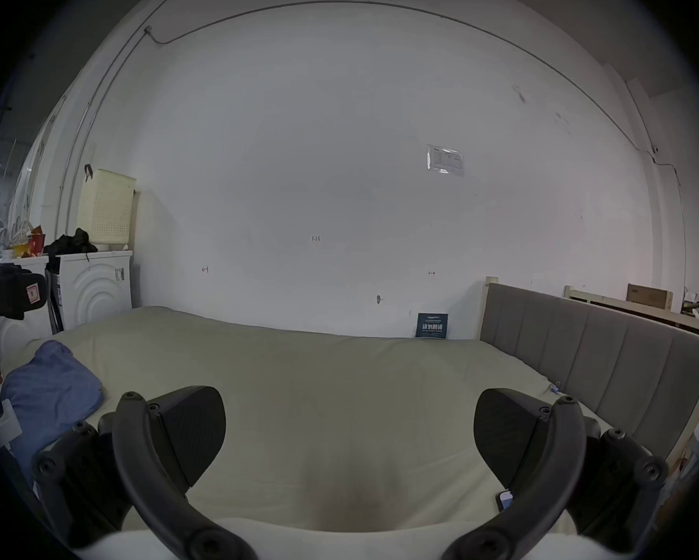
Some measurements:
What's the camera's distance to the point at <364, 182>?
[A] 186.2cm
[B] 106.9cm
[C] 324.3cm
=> [B] 106.9cm
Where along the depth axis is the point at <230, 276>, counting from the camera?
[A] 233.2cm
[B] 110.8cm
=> [B] 110.8cm
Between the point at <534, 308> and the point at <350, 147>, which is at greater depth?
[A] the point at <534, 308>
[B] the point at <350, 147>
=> [B] the point at <350, 147>
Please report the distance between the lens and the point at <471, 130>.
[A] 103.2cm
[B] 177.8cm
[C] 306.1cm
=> [A] 103.2cm
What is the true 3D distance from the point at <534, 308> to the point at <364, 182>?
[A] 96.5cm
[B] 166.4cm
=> [A] 96.5cm
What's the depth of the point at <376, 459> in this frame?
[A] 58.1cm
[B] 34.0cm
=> [B] 34.0cm
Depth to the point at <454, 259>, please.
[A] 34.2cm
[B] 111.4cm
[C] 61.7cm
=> [B] 111.4cm
